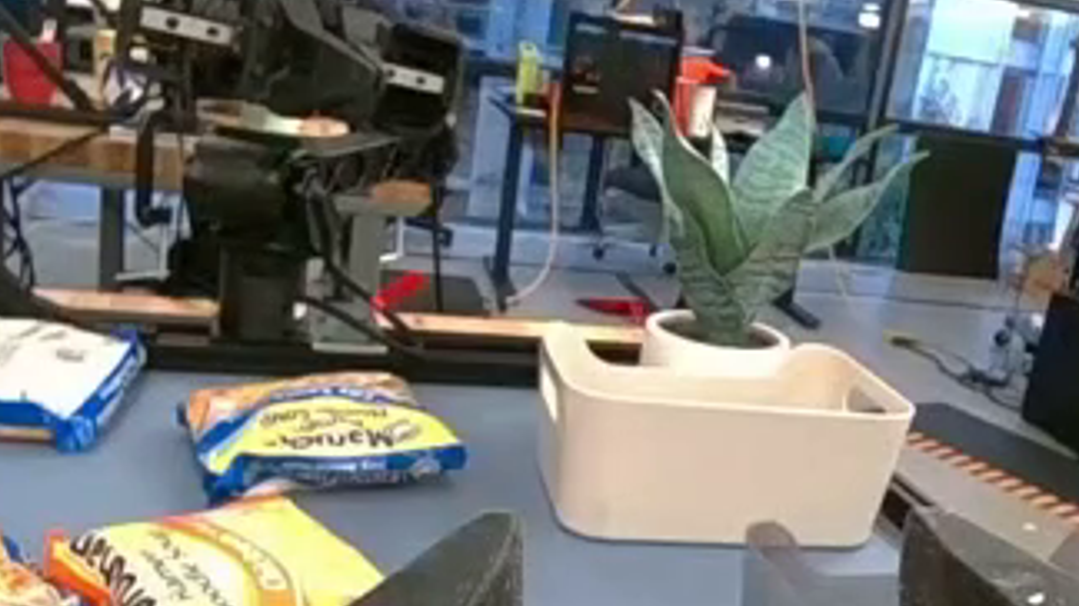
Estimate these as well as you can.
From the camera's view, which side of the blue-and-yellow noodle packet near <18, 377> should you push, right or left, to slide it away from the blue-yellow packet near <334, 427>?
Right
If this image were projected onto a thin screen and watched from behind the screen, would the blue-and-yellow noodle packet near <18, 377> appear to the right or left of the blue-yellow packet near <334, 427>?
Right
